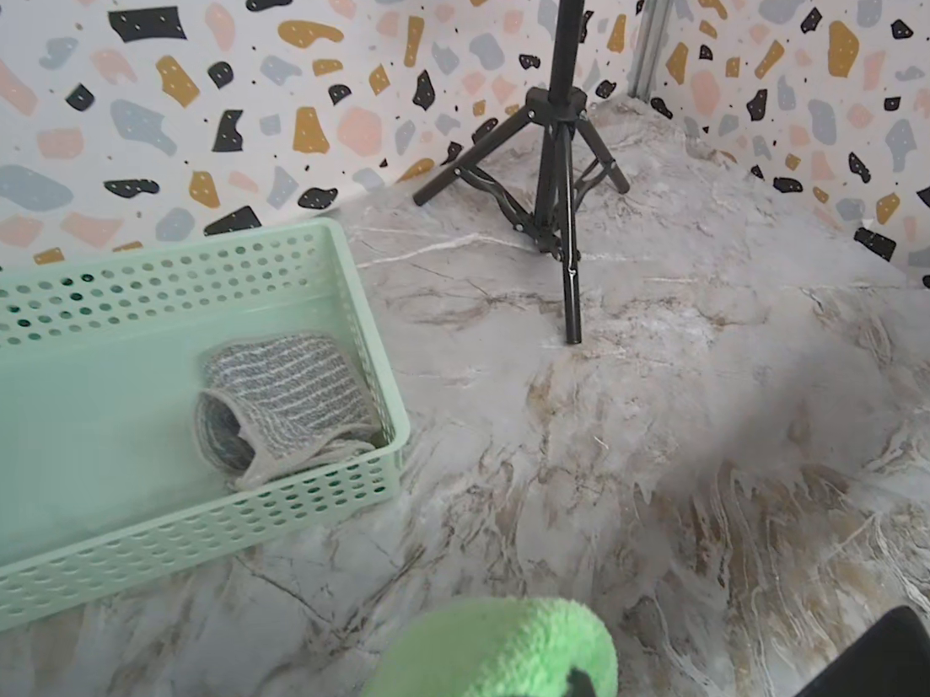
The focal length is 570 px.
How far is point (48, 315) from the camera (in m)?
0.47
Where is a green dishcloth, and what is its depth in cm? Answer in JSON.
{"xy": [482, 651], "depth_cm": 8.5}
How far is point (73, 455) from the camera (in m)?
0.44
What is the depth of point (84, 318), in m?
0.48
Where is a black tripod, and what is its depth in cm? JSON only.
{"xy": [555, 106], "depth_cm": 53.9}
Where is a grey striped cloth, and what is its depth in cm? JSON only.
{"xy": [251, 443], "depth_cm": 35.0}
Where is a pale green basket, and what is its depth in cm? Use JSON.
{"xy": [15, 485], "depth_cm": 42.4}
